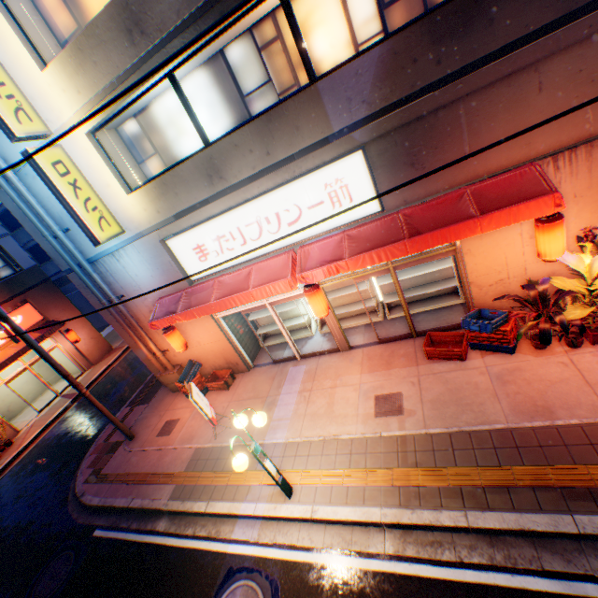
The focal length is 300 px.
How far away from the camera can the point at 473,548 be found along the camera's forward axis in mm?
4598

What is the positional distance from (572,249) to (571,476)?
14.7 ft

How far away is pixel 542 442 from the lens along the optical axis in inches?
204

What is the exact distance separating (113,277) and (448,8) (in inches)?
423

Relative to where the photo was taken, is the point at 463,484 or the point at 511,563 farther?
the point at 463,484

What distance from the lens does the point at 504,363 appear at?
674cm

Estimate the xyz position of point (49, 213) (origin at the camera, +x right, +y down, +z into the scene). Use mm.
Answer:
(-7595, -2598, 9086)

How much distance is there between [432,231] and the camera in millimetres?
5926

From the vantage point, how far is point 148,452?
9586 mm

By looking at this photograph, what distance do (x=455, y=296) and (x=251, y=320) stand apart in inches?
287

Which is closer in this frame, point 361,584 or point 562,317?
point 361,584

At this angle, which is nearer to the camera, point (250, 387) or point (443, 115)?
point (443, 115)

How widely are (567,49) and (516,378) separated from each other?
602 cm

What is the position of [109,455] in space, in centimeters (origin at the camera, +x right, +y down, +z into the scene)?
(-655, 542, 1035)

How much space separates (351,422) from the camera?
23.6 ft

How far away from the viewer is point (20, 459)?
1344 centimetres

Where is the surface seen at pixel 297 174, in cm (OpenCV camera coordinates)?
(-3, -285, 682)

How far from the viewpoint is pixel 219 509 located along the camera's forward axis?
22.3 feet

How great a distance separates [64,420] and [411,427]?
1680 centimetres

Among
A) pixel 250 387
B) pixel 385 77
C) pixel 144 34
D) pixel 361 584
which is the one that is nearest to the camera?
pixel 361 584

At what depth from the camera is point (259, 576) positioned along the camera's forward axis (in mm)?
5531

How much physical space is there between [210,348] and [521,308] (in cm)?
940

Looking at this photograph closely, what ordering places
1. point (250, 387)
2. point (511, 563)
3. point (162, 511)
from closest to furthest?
1. point (511, 563)
2. point (162, 511)
3. point (250, 387)
